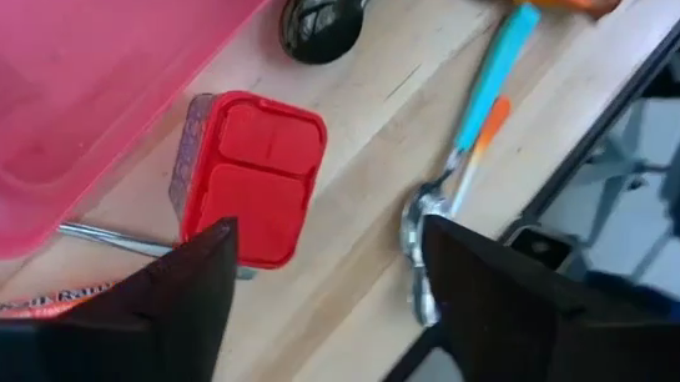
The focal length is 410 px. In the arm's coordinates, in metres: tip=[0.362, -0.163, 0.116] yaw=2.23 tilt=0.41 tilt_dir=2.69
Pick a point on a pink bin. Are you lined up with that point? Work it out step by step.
Pink bin: at (56, 70)
Where the gripper would land: (274, 190)
Gap right in the image ≈ -0.084 m
Gap up in the image ≈ 0.049 m
Image right, in the arm's axes = (cos(yaw), sin(yaw)) = (cos(2.23), sin(2.23)) = (-0.612, 0.790)
Image up, in the arm's axes = (-sin(yaw), cos(yaw)) = (-0.790, -0.612)
Move = gap right × image right + gap up × image up = -0.084 × (-0.612, 0.790) + 0.049 × (-0.790, -0.612) = (0.013, -0.096) m
New position = tip + move = (0.362, -0.163) + (0.013, -0.096) = (0.375, -0.259) m
Length of the move = √(0.013² + (-0.096)²) = 0.097 m
Lined up (within 0.02 m)? 0.097 ≥ 0.02, so no
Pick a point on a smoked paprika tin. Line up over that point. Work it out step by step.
Smoked paprika tin: at (255, 176)
Where the gripper would land: (274, 190)
Gap right in the image ≈ -0.008 m
Gap up in the image ≈ 0.006 m
Image right, in the arm's axes = (cos(yaw), sin(yaw)) = (cos(2.23), sin(2.23)) = (-0.612, 0.790)
Image up, in the arm's axes = (-sin(yaw), cos(yaw)) = (-0.790, -0.612)
Move = gap right × image right + gap up × image up = -0.008 × (-0.612, 0.790) + 0.006 × (-0.790, -0.612) = (0.000, -0.010) m
New position = tip + move = (0.362, -0.163) + (0.000, -0.010) = (0.362, -0.173) m
Length of the move = √(0.000² + (-0.010)²) = 0.010 m
Lined up to begin with (within 0.02 m)? 0.010 < 0.02, so yes
